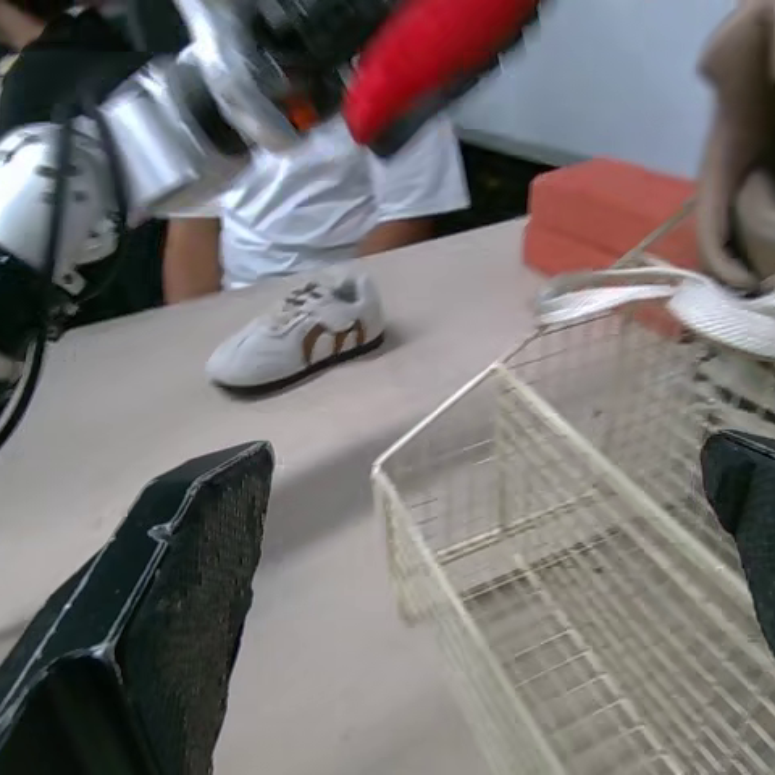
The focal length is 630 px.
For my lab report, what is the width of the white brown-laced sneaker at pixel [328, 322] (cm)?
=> 6.0
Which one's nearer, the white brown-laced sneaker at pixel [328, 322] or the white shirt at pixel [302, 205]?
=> white brown-laced sneaker
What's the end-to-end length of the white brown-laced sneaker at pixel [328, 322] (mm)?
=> 151
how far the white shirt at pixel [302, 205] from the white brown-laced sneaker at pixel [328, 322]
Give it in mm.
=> 484
